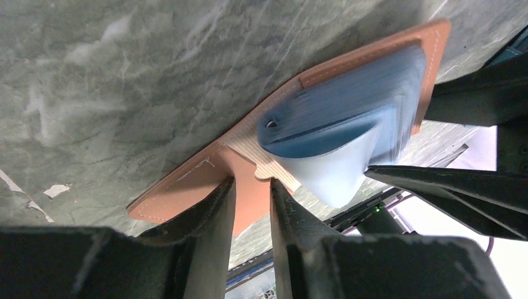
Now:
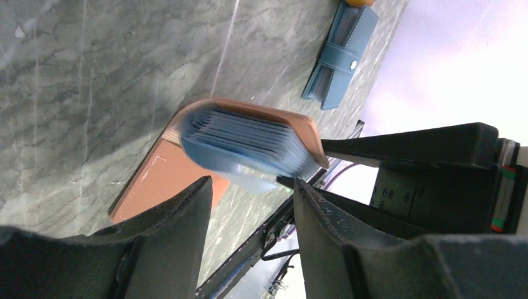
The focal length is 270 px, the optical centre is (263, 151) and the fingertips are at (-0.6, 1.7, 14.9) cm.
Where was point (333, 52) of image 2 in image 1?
[504, 58]
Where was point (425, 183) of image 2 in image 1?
out of view
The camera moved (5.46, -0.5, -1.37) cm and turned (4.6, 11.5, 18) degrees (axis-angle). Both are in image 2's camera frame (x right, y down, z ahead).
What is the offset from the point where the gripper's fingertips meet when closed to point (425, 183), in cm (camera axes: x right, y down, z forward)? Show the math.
Match in image 1: out of view, so can't triangulate
Depth ≈ 16.2 cm
Right of the camera ≈ 9.9 cm
Down from the camera ≈ 2.0 cm
From the fingertips = (right, down, depth) - fingertips = (9.9, 2.0, 16.2) - (-0.6, 1.7, 14.9) = (10.5, 0.3, 1.3) cm
Would closing now pinch that exact spot? no
